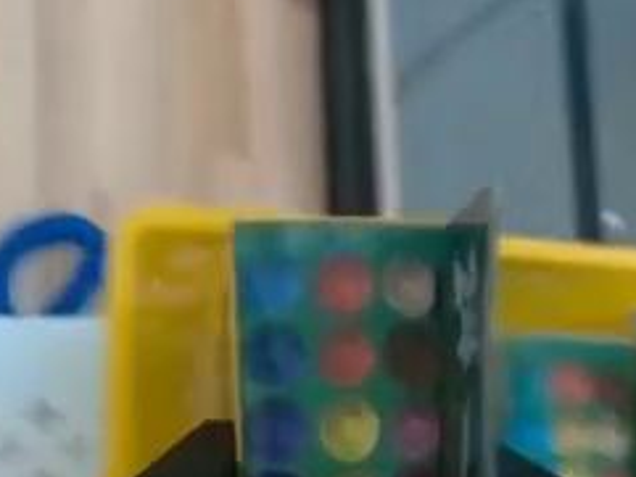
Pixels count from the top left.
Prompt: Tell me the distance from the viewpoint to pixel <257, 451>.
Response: Around 9.2 cm.

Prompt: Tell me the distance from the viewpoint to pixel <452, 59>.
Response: Around 156.3 cm.

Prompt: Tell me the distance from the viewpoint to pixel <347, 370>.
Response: Around 9.5 cm.

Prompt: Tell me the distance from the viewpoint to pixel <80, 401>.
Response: Around 19.6 cm.

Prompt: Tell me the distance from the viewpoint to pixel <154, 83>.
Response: Around 37.4 cm.

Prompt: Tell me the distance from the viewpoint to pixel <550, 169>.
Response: Around 161.3 cm.

